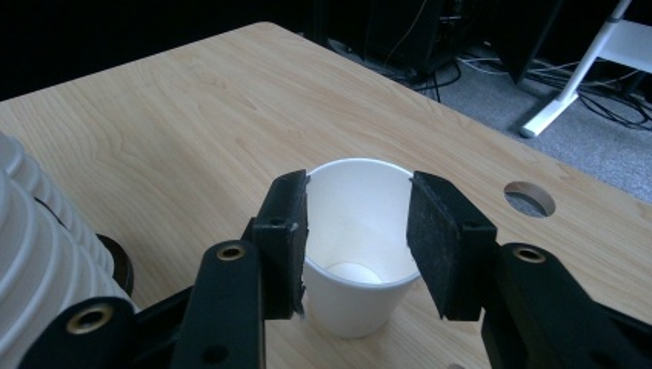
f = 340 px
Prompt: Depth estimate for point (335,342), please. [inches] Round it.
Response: approx. 9 in

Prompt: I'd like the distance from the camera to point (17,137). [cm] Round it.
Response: approx. 38 cm

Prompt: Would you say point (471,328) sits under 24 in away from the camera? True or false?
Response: true

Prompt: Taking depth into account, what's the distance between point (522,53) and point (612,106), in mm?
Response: approx. 560 mm

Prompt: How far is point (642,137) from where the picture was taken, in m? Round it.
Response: approx. 1.42 m

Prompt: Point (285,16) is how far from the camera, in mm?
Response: approx. 1481 mm

